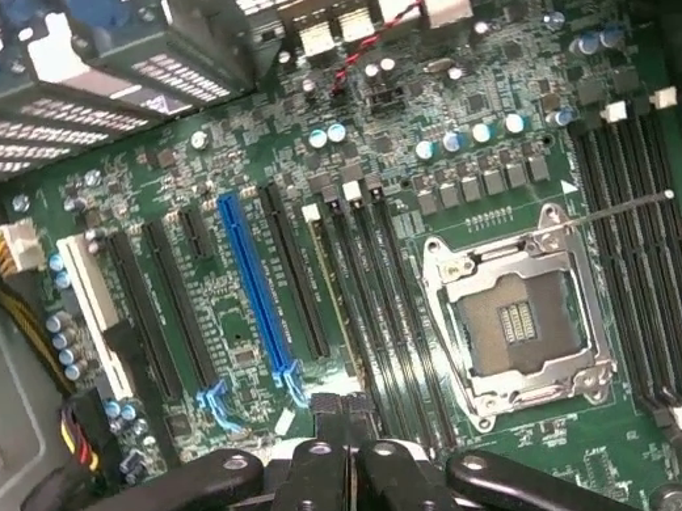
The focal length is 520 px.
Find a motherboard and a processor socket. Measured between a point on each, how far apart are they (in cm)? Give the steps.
Motherboard: pixel (451, 233), depth ≈ 25.0 cm
Processor socket: pixel (513, 302), depth ≈ 25.0 cm
Difference across the image ≈ 4.5 cm
Depth difference = 25.0 - 25.0 = 0.0 cm
Total distance = √(difference across the image² + depth difference²) = √(4.5² + 0.0²) = 4.5 cm
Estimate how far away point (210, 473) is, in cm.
9.6
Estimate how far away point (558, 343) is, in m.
0.251
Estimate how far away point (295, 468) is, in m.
0.099
